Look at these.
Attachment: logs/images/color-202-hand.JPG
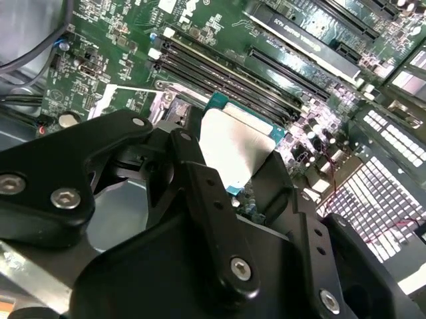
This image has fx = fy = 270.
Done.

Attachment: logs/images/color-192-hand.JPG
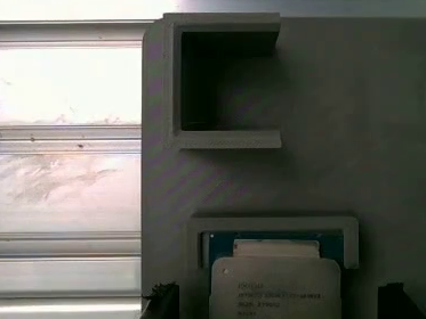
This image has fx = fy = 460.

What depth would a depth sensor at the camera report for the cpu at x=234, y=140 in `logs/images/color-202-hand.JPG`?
roughly 14.1 cm
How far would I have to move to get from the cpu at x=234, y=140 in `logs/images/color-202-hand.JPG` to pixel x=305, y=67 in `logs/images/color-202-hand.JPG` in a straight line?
roughly 14.9 cm
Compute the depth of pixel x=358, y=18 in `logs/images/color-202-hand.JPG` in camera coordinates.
roughly 22.1 cm
